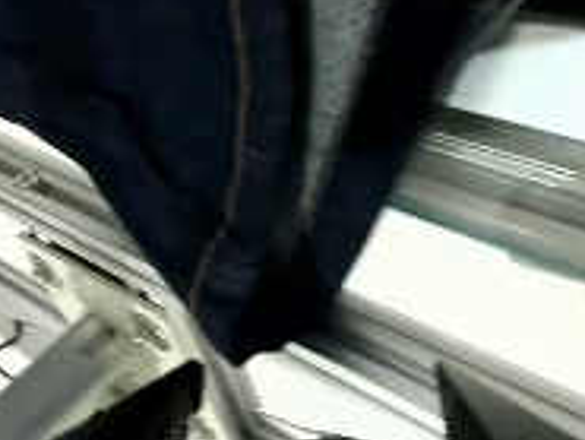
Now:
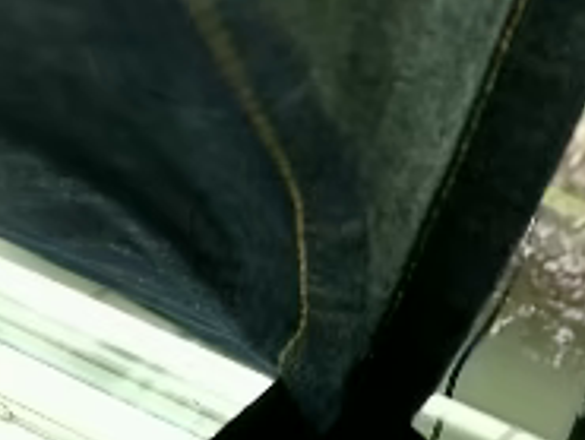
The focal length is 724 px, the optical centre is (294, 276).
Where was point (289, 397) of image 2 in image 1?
on the gripper
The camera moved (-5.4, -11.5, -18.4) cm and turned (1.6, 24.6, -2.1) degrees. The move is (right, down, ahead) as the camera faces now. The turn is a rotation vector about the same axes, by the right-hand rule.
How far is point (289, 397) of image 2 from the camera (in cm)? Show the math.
Same point in image 1: it moves with the camera, so can't triangulate
Estimated depth ≈ 14.1 cm
